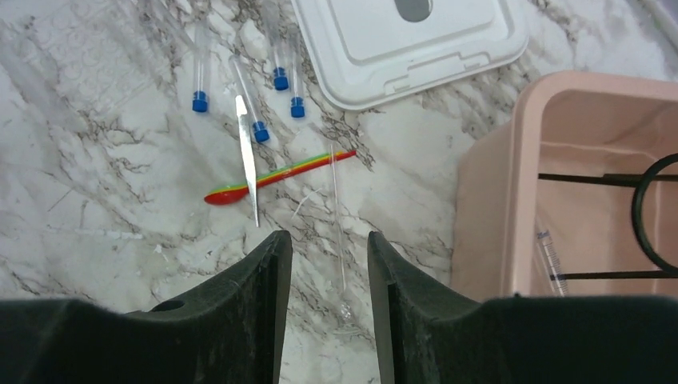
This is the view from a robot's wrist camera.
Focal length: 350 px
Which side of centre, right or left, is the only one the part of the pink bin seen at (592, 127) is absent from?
left
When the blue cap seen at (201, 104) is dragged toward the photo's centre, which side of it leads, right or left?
right
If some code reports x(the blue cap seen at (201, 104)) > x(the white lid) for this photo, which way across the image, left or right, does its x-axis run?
left
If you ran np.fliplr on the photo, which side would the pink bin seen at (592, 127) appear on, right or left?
left
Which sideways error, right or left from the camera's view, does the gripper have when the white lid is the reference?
left
